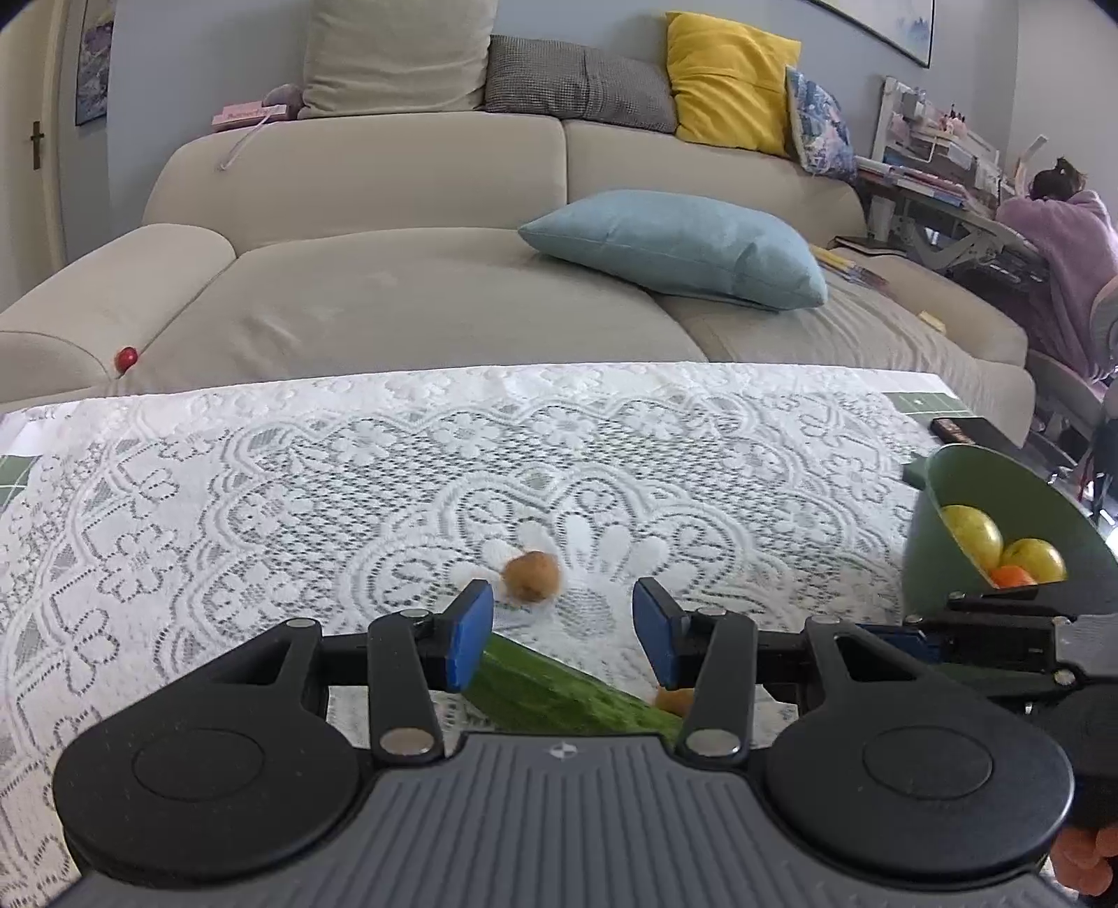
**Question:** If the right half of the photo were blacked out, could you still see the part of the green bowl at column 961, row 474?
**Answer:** no

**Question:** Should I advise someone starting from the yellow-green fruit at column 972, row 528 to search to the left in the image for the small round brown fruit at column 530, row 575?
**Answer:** yes

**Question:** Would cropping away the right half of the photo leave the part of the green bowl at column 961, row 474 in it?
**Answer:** no

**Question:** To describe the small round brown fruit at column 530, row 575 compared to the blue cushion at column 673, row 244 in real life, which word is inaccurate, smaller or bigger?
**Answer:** bigger

